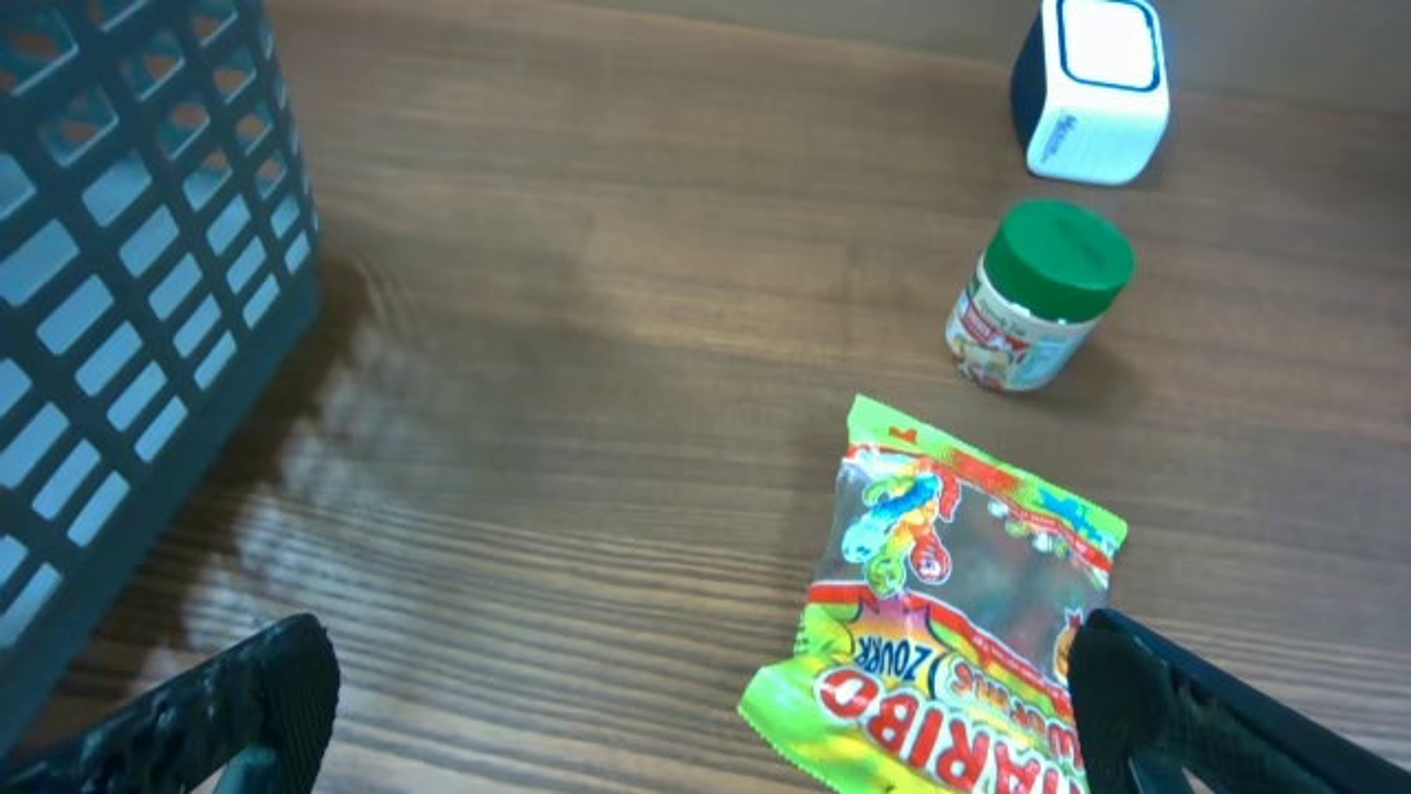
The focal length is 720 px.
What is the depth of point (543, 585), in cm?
30.6
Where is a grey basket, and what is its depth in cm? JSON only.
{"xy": [159, 221], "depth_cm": 25.1}
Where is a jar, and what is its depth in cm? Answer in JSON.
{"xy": [1054, 267], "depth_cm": 33.8}
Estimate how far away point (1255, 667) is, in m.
0.315
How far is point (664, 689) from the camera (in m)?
0.285
